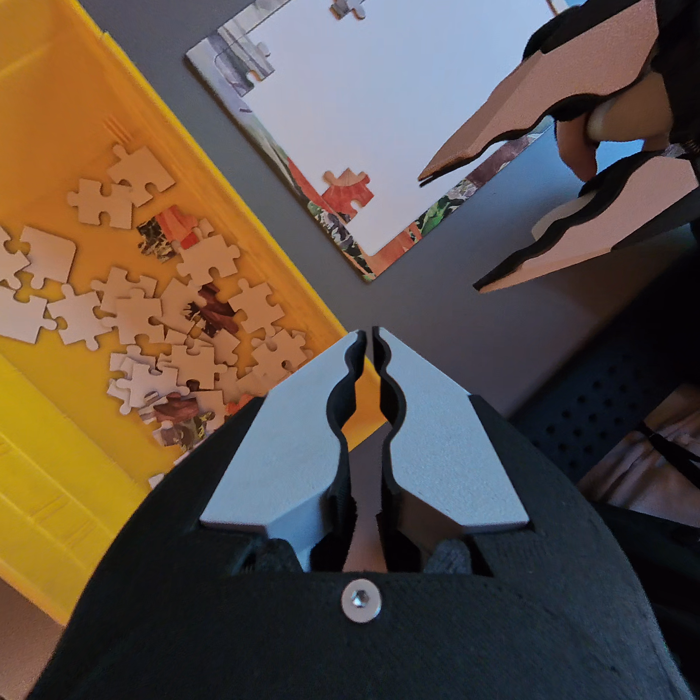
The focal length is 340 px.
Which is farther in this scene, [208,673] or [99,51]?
[99,51]

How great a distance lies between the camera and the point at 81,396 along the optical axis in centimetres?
27.3

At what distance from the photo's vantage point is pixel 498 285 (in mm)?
180

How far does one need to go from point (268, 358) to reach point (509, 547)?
0.25 meters

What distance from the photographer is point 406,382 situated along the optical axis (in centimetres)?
10.0

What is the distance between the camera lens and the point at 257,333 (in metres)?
0.29

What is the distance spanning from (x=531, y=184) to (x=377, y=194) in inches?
5.82

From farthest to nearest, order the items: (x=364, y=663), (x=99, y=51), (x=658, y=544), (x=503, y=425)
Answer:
1. (x=658, y=544)
2. (x=99, y=51)
3. (x=503, y=425)
4. (x=364, y=663)

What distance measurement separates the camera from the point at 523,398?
32.6 cm

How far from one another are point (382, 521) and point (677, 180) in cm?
30.6

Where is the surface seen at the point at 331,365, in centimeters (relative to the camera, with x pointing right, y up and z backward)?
(-0.6, -0.5, -11.0)

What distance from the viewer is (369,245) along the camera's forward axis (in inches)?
11.75

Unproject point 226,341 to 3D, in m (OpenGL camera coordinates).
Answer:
(-0.099, 0.006, -0.283)

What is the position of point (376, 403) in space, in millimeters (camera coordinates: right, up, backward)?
(21, -42, -260)

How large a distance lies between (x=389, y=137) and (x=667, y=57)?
19.6 centimetres

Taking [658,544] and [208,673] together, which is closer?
[208,673]

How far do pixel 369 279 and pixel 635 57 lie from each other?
0.20 meters

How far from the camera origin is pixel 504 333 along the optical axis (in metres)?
0.32

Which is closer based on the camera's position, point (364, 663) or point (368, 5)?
point (364, 663)

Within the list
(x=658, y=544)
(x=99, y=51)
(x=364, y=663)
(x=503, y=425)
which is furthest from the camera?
(x=658, y=544)

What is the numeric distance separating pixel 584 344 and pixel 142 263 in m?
0.40

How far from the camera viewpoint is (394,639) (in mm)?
44

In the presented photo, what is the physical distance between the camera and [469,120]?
0.504ft
